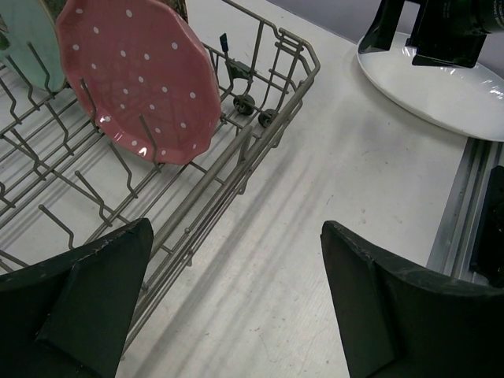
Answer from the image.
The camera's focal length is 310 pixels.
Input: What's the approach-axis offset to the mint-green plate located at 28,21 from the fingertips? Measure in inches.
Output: Around 11.0 in forward.
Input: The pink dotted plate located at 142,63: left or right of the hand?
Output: That's left.
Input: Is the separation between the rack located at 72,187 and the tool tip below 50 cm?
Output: yes
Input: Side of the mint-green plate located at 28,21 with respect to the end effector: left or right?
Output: Left.
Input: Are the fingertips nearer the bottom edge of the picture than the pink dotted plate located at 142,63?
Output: Yes.
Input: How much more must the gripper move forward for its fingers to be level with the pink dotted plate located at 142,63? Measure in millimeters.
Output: That'd be 222 mm.
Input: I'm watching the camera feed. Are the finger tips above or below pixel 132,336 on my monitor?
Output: The finger tips appear above pixel 132,336 in the image.
